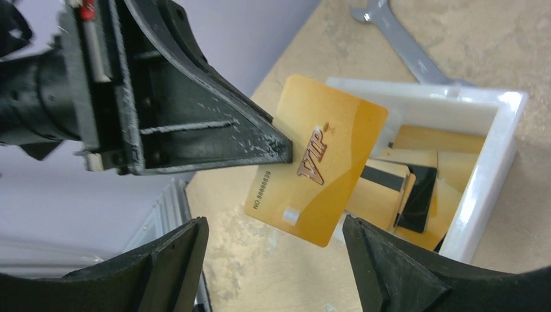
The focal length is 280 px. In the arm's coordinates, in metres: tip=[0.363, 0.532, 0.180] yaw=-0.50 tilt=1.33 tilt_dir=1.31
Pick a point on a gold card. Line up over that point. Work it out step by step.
Gold card: at (331, 123)
Where the gripper would land: (285, 211)
Offset right in the picture ≈ 0.037 m
Offset up in the picture ≈ 0.036 m
Picture right, in the arm's axes = (cos(yaw), sin(yaw)) = (cos(-0.50), sin(-0.50)) = (0.878, -0.479)
Picture up, in the arm's axes = (-sin(yaw), cos(yaw)) = (0.479, 0.878)
Move = offset right · picture right + offset up · picture up = 0.037 · (0.878, -0.479) + 0.036 · (0.479, 0.878) = (0.050, 0.014) m
New position = tip + move = (0.363, 0.532) + (0.050, 0.014) = (0.413, 0.546) m
Distance to move = √(0.050² + 0.014²) = 0.052 m
Lined up before the move (within 0.02 m)? 0.052 ≥ 0.02, so no
